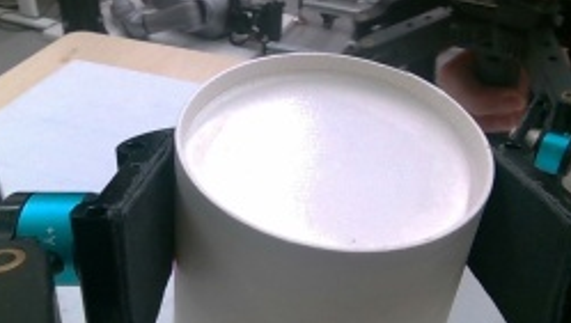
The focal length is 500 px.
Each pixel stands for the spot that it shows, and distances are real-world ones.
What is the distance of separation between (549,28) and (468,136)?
0.165 metres

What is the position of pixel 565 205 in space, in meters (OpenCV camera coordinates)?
(0.044, 0.007, 0.080)

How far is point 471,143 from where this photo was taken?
99 mm

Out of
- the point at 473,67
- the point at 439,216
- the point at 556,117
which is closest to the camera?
the point at 439,216

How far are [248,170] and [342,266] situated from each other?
0.026 metres

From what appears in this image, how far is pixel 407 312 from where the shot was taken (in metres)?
0.085

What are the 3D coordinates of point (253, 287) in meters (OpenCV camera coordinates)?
(-0.005, 0.021, 0.082)

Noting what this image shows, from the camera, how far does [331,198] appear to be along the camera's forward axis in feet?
0.290

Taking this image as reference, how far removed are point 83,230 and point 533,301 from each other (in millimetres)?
72

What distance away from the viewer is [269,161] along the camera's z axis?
0.308 feet

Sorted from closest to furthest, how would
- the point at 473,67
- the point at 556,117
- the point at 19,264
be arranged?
1. the point at 19,264
2. the point at 556,117
3. the point at 473,67

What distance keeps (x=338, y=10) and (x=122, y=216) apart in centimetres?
237.6

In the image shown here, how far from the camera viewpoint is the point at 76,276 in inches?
3.03

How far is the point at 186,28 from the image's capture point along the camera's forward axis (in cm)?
192.4

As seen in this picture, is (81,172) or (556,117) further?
(81,172)

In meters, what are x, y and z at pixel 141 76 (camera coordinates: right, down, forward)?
(-0.164, -0.096, 0.560)

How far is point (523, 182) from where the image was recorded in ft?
0.286

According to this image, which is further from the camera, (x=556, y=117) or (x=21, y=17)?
(x=21, y=17)

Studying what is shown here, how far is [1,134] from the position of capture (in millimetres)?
453

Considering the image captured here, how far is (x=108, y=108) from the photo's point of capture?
1.651 feet

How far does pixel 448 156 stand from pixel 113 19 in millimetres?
2216

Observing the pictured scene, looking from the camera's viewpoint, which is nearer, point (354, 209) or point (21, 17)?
point (354, 209)

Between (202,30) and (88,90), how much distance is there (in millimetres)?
1498
